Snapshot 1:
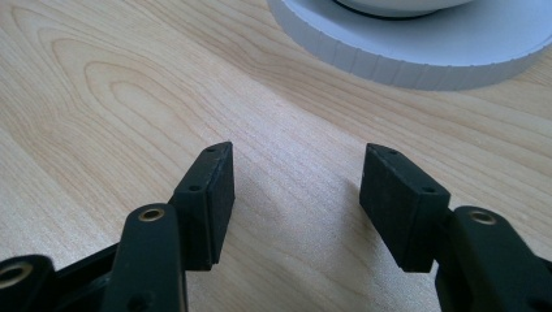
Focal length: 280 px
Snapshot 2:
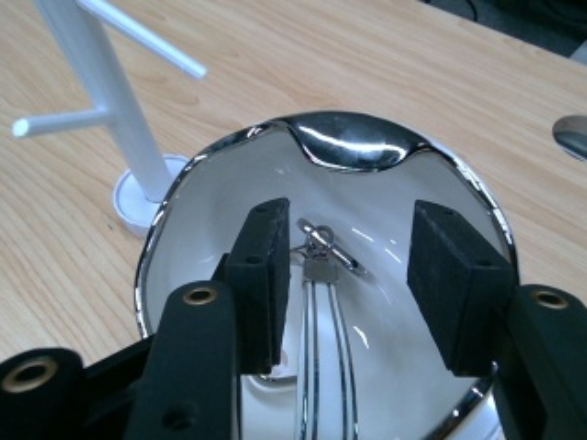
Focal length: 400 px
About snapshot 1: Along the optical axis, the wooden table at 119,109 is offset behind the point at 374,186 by four centimetres.
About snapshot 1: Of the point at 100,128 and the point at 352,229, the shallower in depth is the point at 352,229.
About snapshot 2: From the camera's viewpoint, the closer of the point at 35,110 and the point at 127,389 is the point at 127,389.
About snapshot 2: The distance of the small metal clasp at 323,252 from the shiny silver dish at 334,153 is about seven centimetres.
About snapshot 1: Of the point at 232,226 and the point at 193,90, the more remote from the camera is the point at 193,90.
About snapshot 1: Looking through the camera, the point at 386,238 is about eight centimetres away.
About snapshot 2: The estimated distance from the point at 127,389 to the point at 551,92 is thirty-six centimetres.
